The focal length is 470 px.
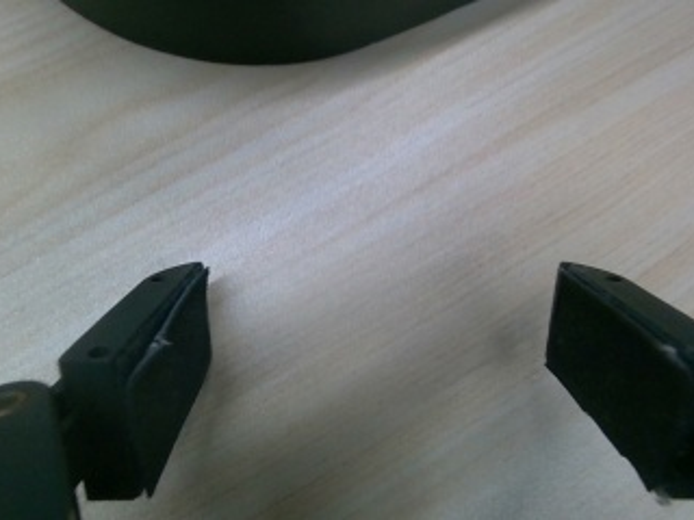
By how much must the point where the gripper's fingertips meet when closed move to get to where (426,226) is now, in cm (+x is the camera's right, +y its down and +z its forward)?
(1.3, -1.6, 0.3)

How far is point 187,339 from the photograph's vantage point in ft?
0.261

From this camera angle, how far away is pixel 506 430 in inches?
4.34

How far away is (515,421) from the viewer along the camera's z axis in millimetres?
111

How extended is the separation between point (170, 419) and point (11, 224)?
0.219 feet

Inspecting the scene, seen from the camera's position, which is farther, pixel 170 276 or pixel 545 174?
pixel 545 174

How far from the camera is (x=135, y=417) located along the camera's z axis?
6.2cm

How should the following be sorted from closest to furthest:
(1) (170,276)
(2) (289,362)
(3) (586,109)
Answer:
(1) (170,276) → (2) (289,362) → (3) (586,109)

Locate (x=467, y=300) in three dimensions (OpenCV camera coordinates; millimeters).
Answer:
(29, 10, 114)

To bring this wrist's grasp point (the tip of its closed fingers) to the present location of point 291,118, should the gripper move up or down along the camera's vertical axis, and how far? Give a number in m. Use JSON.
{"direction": "up", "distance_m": 0.043}

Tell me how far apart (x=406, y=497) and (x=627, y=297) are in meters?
0.063

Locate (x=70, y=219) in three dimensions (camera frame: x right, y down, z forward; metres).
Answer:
(-0.064, -0.009, 0.106)

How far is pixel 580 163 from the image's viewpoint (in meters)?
0.125

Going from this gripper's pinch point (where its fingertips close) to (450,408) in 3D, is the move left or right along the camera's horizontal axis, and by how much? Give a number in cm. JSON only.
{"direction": "right", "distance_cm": 1.7}

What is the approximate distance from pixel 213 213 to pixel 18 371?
54mm

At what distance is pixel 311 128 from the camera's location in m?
0.117

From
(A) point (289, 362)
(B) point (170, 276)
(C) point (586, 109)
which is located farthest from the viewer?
(C) point (586, 109)

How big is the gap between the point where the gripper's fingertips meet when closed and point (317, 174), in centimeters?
3.2

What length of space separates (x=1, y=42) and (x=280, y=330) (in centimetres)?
9.7

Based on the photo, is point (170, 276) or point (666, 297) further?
point (666, 297)

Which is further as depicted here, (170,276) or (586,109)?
(586,109)

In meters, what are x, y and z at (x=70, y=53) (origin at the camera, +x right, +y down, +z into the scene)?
(-0.068, -0.051, 0.112)

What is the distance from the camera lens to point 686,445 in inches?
2.58

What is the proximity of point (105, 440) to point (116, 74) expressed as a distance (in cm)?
9.0

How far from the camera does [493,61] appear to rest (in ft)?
0.415

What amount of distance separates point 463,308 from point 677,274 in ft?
0.192

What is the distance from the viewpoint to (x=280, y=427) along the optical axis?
0.341ft
